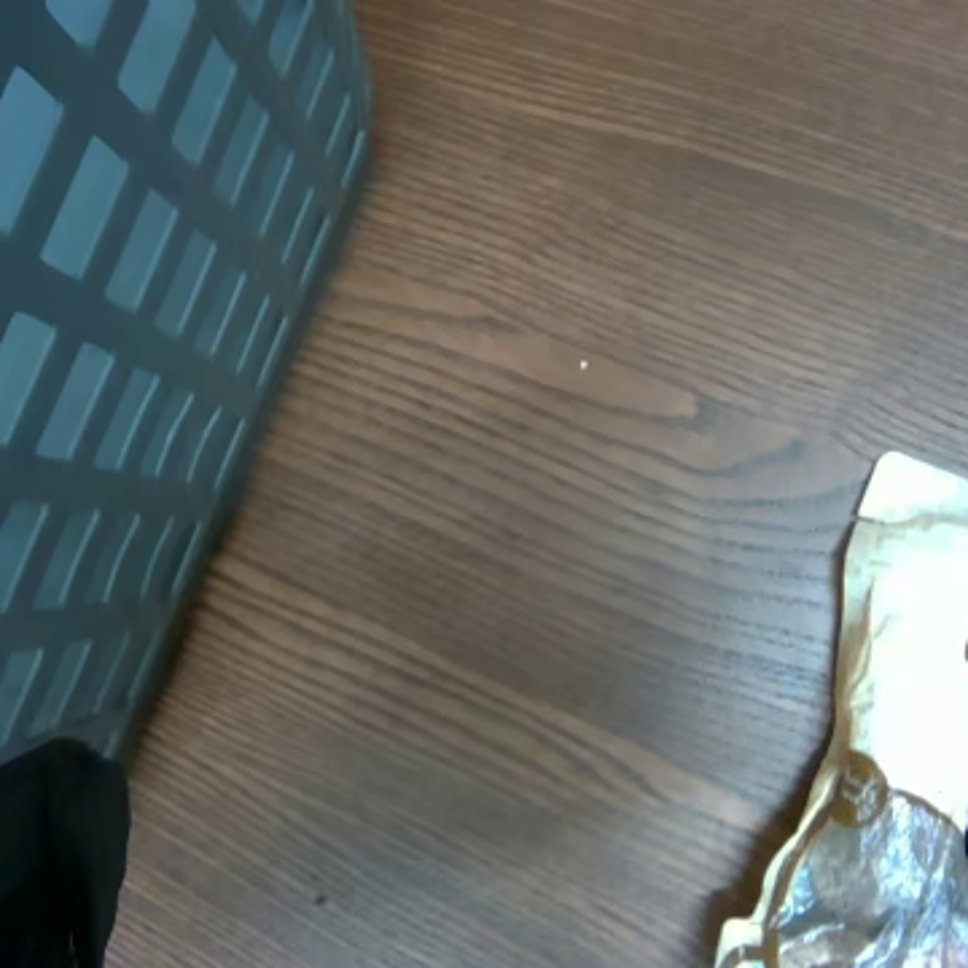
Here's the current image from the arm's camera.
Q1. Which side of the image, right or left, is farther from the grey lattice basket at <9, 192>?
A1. Right

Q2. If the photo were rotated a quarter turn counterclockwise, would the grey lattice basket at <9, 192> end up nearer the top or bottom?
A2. Bottom

